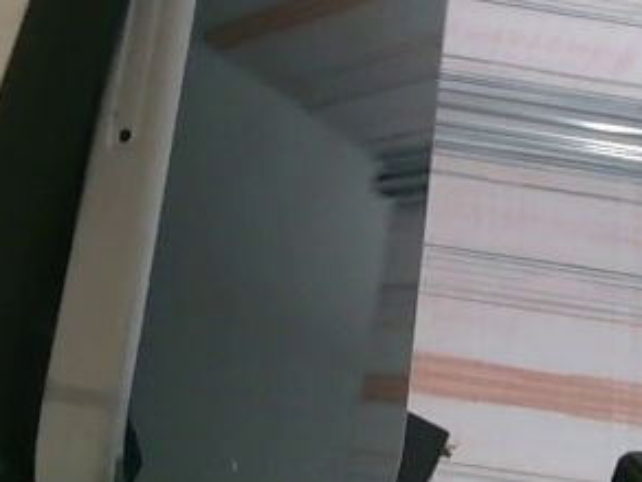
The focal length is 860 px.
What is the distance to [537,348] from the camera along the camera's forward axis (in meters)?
0.769

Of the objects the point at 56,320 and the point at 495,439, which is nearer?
the point at 56,320

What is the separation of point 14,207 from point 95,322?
0.011 metres

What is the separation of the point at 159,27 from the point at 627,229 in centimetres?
79.7

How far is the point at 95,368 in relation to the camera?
69 mm

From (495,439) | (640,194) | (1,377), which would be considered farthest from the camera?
(640,194)

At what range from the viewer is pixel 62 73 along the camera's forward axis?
0.232 ft

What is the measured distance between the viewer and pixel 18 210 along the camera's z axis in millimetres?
70

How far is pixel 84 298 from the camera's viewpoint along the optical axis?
0.070m

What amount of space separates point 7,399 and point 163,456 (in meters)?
0.014

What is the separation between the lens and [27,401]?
0.070 meters

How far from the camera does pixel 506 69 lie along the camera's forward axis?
2.535ft

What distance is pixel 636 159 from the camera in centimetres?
81.9

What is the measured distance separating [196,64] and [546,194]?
2.547 feet

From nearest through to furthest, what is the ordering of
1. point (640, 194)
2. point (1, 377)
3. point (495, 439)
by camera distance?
point (1, 377)
point (495, 439)
point (640, 194)

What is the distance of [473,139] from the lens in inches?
32.55

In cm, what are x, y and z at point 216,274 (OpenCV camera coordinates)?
(-1.0, 0.3, 8.2)

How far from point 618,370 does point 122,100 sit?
29.93 inches

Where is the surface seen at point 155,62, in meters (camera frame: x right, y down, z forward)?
(-0.014, -0.015, 0.071)

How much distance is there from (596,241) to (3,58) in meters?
0.552

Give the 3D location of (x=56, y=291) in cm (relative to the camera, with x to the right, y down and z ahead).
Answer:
(-2.1, 0.4, 7.1)

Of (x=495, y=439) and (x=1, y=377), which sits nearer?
(x=1, y=377)
